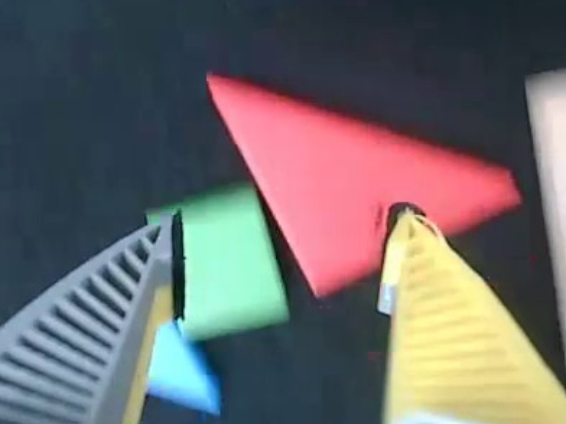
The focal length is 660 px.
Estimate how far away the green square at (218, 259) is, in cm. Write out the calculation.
True span ≈ 4.2 cm
Edges: (199, 197), (241, 330)
Span in pixels = √((241 − 199)² + (330 − 197)²) = 139 px
Depth = focal length × true span / span in pixels = 660 × 4.2 / 139 = 19.9 cm
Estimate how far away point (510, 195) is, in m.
0.192
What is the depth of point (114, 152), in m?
0.199
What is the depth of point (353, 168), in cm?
19.4
